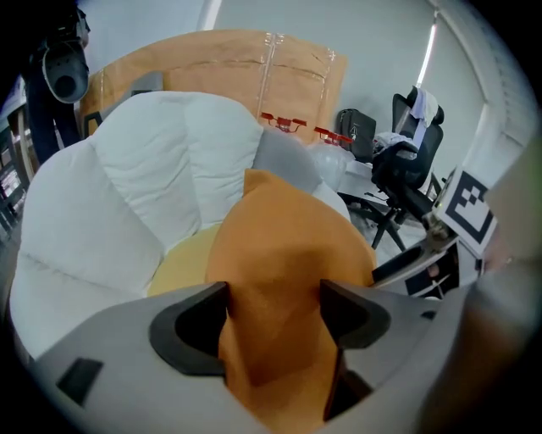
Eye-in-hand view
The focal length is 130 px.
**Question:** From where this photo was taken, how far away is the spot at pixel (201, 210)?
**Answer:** The spot at pixel (201, 210) has a depth from the camera of 32.5 centimetres.

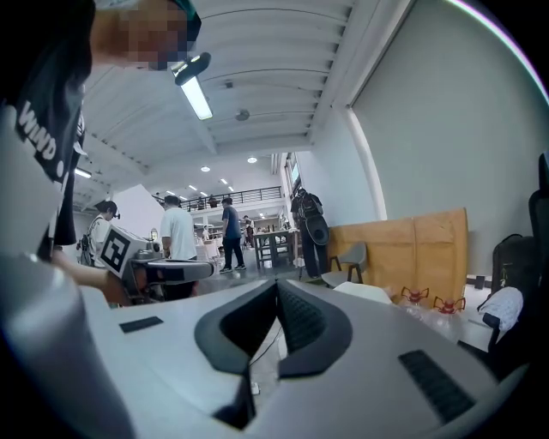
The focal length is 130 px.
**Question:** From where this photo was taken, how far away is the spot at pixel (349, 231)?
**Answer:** The spot at pixel (349, 231) has a depth from the camera of 162.1 centimetres.

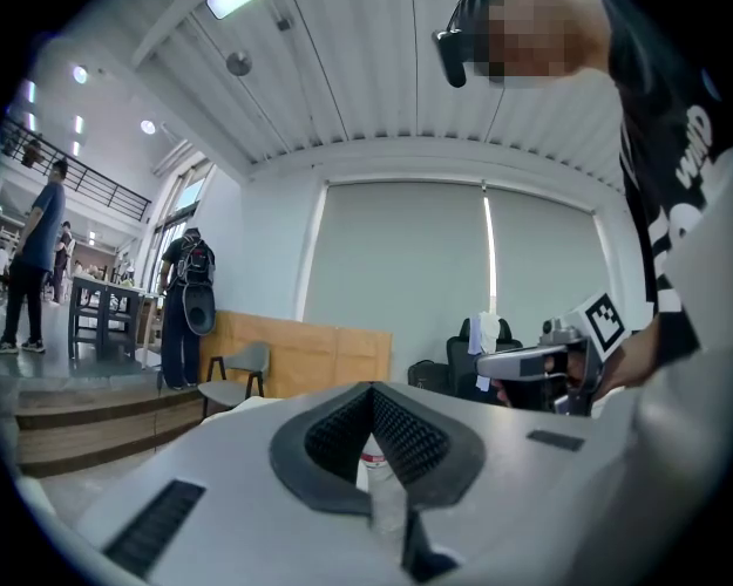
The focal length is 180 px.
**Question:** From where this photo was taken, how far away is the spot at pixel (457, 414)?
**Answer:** The spot at pixel (457, 414) has a depth from the camera of 6.3 centimetres.

